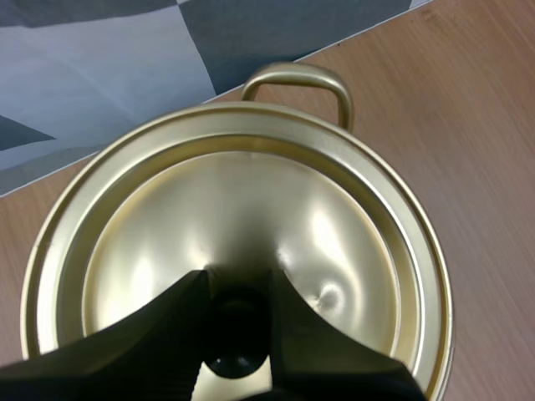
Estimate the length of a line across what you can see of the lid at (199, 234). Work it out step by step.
True span: about 16.6 cm
Edge pixels: (48, 219), (443, 260)
Span in pixels = sqrt((443 - 48)^2 + (260 - 219)^2) = 397 px
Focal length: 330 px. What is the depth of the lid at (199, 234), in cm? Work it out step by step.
Depth = focal length * true span / span in pixels = 330 * 16.6 / 397 = 13.8 cm
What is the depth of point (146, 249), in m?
0.14
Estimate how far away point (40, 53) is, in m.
0.18
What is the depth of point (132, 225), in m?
0.14
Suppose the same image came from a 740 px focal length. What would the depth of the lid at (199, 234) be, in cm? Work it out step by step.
Depth = focal length * true span / span in pixels = 740 * 16.6 / 397 = 30.9 cm
